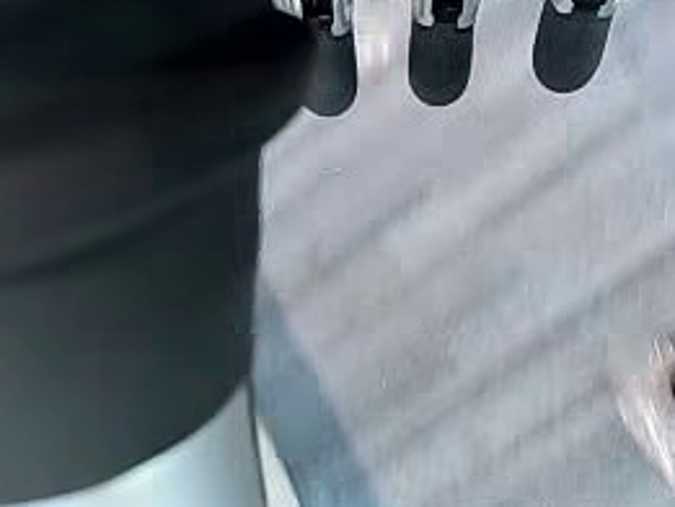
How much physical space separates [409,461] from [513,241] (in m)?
0.188

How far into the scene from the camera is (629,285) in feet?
1.860

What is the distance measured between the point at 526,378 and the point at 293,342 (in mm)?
203

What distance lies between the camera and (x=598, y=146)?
585mm

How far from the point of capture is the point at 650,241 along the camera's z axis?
56.3 cm

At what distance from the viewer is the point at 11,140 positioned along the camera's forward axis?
0.052m

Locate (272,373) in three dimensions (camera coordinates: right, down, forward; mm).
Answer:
(-54, 102, 695)

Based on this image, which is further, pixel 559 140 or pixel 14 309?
pixel 559 140

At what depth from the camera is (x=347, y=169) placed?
0.683 metres

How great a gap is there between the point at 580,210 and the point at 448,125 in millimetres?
131

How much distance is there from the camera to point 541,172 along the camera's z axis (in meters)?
0.604

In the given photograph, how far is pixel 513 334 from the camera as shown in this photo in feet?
1.974

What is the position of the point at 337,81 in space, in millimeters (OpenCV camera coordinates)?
(0, -35, 157)

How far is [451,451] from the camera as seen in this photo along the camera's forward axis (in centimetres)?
61.5

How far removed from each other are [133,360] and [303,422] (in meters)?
0.627

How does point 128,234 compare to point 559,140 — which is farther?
point 559,140

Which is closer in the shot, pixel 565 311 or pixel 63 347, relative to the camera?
pixel 63 347

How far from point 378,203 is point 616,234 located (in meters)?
0.196

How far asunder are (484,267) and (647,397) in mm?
148

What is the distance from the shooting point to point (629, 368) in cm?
56.2

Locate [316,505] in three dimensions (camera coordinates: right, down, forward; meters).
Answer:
(-0.015, 0.200, 0.660)
